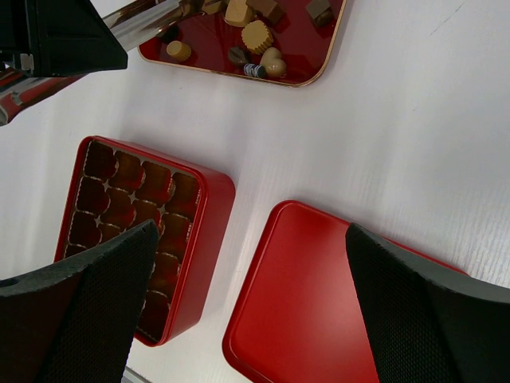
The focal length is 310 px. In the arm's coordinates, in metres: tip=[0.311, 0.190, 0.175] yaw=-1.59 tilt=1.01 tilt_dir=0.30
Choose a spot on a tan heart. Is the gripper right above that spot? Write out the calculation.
Tan heart: pixel (272, 61)
Going straight down, the gripper lands at: (326, 220)
Offset right in the image ≈ -0.049 m
Offset up in the image ≈ 0.153 m
Image right, in the arm's axes = (cos(yaw), sin(yaw)) = (cos(-1.59), sin(-1.59)) = (-0.019, -1.000)
Image up, in the arm's axes = (-sin(yaw), cos(yaw)) = (1.000, -0.019)
Move = offset right × image right + offset up × image up = -0.049 × (-0.019, -1.000) + 0.153 × (1.000, -0.019) = (0.154, 0.046) m
Goal = tip + move = (0.311, 0.190) + (0.154, 0.046) = (0.465, 0.236) m
Length of the move = √(0.154² + 0.046²) = 0.161 m
Lined up (within 0.02 m)? 0.161 ≥ 0.02, so no
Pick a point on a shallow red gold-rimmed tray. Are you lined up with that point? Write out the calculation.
Shallow red gold-rimmed tray: pixel (305, 45)
Going straight down, the gripper lands at: (326, 220)
Offset right in the image ≈ -0.018 m
Offset up in the image ≈ 0.169 m
Image right, in the arm's axes = (cos(yaw), sin(yaw)) = (cos(-1.59), sin(-1.59)) = (-0.019, -1.000)
Image up, in the arm's axes = (-sin(yaw), cos(yaw)) = (1.000, -0.019)
Move = offset right × image right + offset up × image up = -0.018 × (-0.019, -1.000) + 0.169 × (1.000, -0.019) = (0.169, 0.015) m
Goal = tip + move = (0.311, 0.190) + (0.169, 0.015) = (0.480, 0.205) m
Length of the move = √(0.169² + 0.015²) = 0.170 m
Lined up (within 0.02 m)? 0.170 ≥ 0.02, so no
